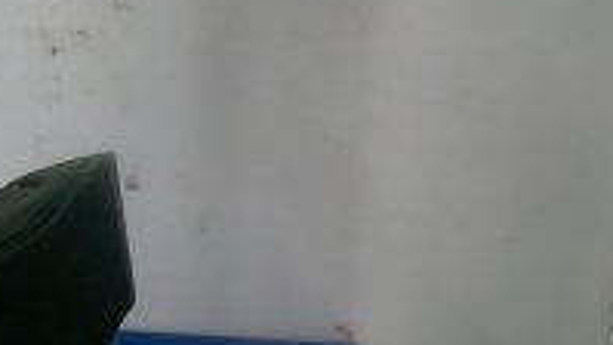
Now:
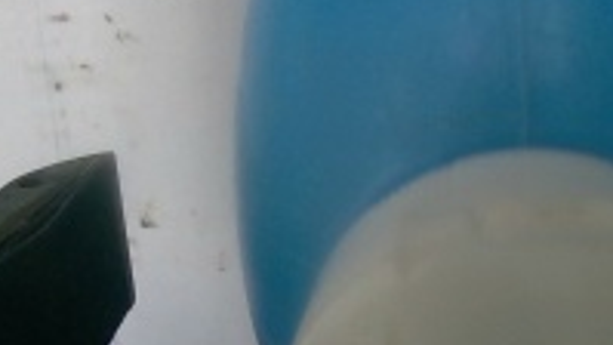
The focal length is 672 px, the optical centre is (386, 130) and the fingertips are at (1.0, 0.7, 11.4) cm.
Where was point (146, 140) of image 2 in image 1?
[137, 105]
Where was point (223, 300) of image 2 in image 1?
[204, 261]
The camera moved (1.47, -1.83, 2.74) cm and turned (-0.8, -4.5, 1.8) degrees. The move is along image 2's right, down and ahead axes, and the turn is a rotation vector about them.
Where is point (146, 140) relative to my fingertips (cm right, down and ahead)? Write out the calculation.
In image 1: (137, 105)
Lens distortion: small
With the camera's turn undone = (137, 105) rotated by (0.8, 4.5, -1.8) degrees = (195, 103)
Parallax in x = 195 - 146 = 49 px
Pixels from centre = 195 - 386 = -191 px
Depth = (focal length * move right - pixels from centre * move ahead) / parallax = (672 * 1.47 - (-191) * 2.74) / 49 = (987.84 - (-523.34)) / 49 = 1511.18 / 49 = 30.8 cm
Right of the camera = (x - centre x) * depth / focal length = (146 - 386) * 30.8 / 672 = -11.0 cm
Down from the camera = (y - centre y) * depth / focal length = (140 - 130) * 30.8 / 672 = 0.5 cm
Offset = (right, down, depth) - fingertips = (-11.0, 0.5, 30.8) - (1.0, 0.7, 11.4) = (-12.0, -0.2, 19.4) cm
Is that point where the fingertips would close? no
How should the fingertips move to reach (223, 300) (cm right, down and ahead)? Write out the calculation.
In image 1: (204, 261)
Lens distortion: small
With the camera's turn undone = (204, 261) rotated by (0.8, 4.5, -1.8) degrees = (264, 254)
Parallax in y = 254 - 300 = -46 px
Pixels from centre = 254 - 130 = 124 px
Depth = (focal length * move down - pixels from centre * move ahead) / parallax = (672 * (-1.83) - 124 * 2.74) / (-46) = (-1229.76 - 339.76) / (-46) = -1569.52 / (-46) = 34.1 cm
Right of the camera = (x - centre x) * depth / focal length = (223 - 386) * 34.1 / 672 = -8.3 cm
Down from the camera = (y - centre y) * depth / focal length = (300 - 130) * 34.1 / 672 = 8.6 cm
Offset = (right, down, depth) - fingertips = (-8.3, 8.6, 34.1) - (1.0, 0.7, 11.4) = (-9.3, 7.9, 22.7) cm
Is that point where the fingertips would close? no
